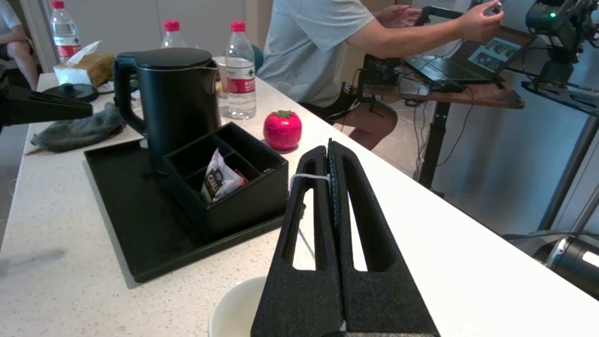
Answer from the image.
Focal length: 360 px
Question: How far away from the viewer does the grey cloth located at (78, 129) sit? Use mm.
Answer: roughly 739 mm

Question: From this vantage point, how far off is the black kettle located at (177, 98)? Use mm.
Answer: roughly 559 mm

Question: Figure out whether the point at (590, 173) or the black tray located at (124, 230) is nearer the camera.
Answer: the black tray located at (124, 230)

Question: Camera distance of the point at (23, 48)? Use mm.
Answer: roughly 3148 mm

